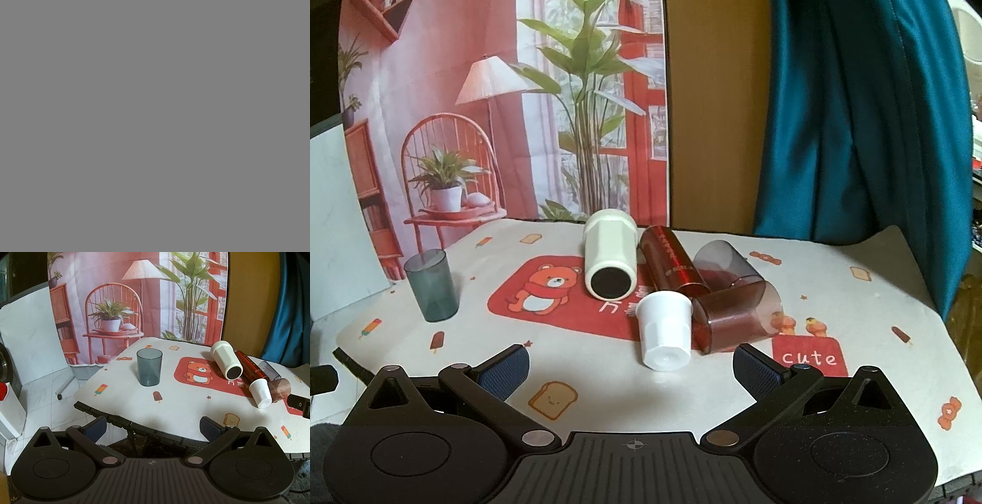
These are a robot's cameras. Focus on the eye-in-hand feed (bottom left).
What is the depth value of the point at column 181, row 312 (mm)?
Maybe 757 millimeters.

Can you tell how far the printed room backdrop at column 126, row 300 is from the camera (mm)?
It's roughly 758 millimeters from the lens.

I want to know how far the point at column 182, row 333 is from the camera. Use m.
It's about 0.838 meters away.

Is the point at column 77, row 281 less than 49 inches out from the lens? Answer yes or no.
Yes.

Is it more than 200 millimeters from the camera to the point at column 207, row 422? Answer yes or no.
No.

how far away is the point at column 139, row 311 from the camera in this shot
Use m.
It's roughly 0.797 meters from the lens.

